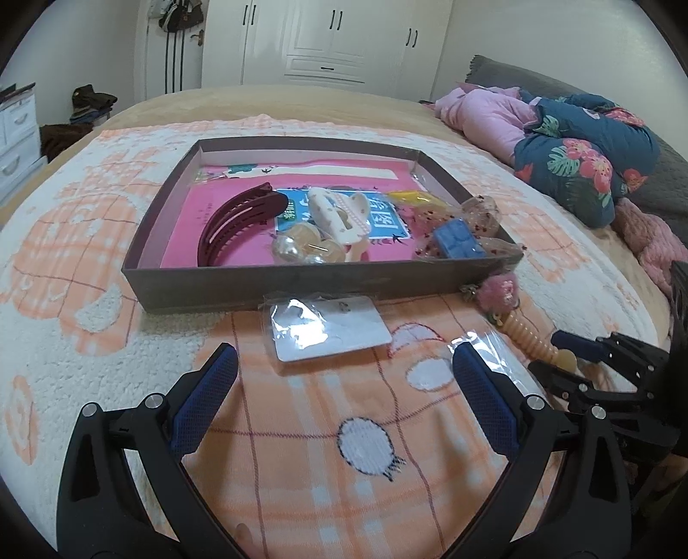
<question>How much further from the lens than the spot at pixel (212, 364) is the spot at pixel (433, 71)?</question>
<answer>2049 mm</answer>
<question>300 mm: is the spot at pixel (148, 262) farther than that from the camera? Reply YES or NO.</question>
<answer>NO</answer>
<question>how far apart the spot at pixel (148, 262) and the spot at pixel (159, 280)</question>
<answer>42 mm</answer>
<question>please estimate depth for the spot at pixel (482, 474)</question>
<answer>95 mm</answer>
<question>distance from camera to the spot at pixel (345, 434)?</question>
<answer>110 mm</answer>
<question>Where along the depth axis is the spot at pixel (344, 130), counting from the camera?</question>
<answer>471 mm</answer>
<question>distance from camera to the spot at pixel (159, 280)?</question>
<answer>121 mm</answer>
